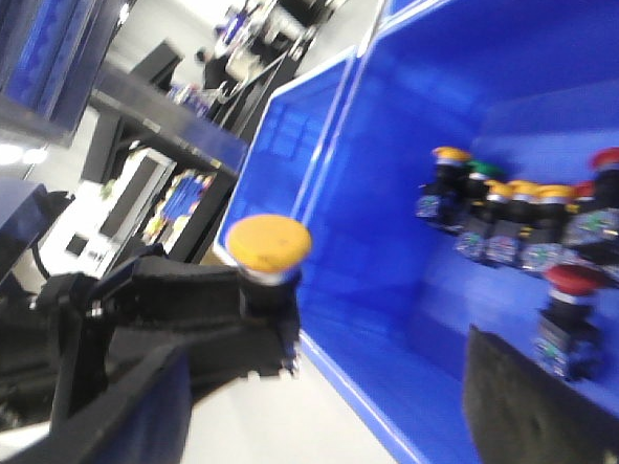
Q1. Going to the yellow button at (x=267, y=242) after the red button cap at (x=574, y=279), would the gripper head right or left?
A1. Left.

Q2. Would moving the red button cap at (x=574, y=279) a bit to the right, as the camera sees it, bring it sideways closer to the yellow button at (x=267, y=242)?
A2. No.

